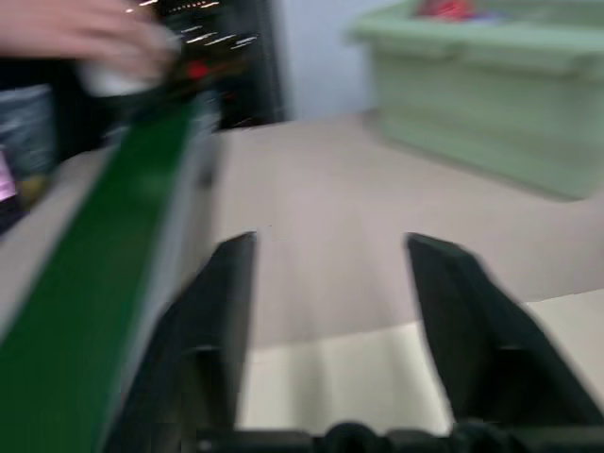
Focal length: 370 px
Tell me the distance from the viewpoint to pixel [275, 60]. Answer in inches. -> roughly 28.0 inches
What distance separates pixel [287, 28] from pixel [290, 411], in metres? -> roughly 0.669 metres
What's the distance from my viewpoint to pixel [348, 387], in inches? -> roughly 8.5 inches
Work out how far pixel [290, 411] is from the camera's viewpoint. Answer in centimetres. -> roughly 20.7 centimetres
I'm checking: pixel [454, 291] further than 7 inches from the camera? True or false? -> false
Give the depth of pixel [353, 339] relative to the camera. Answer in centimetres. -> roughly 24.1 centimetres
